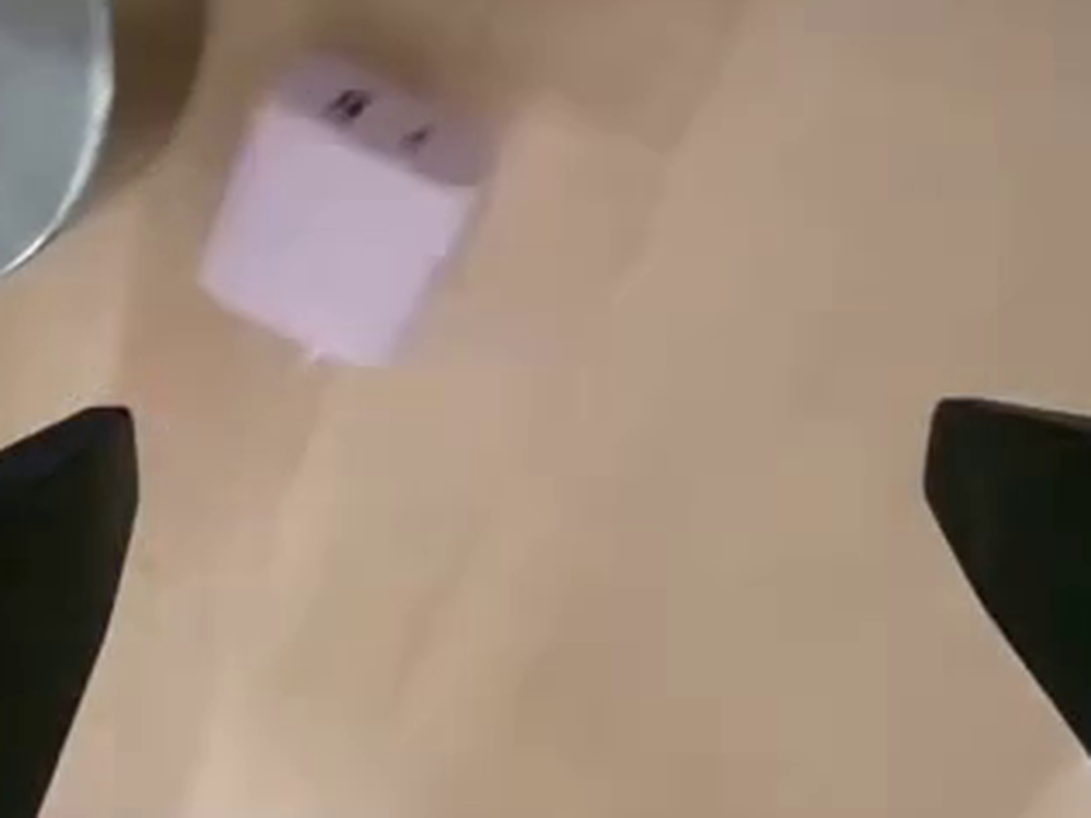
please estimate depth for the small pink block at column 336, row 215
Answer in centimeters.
19.6 centimeters
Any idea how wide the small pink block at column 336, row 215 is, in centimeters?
4.1 centimeters
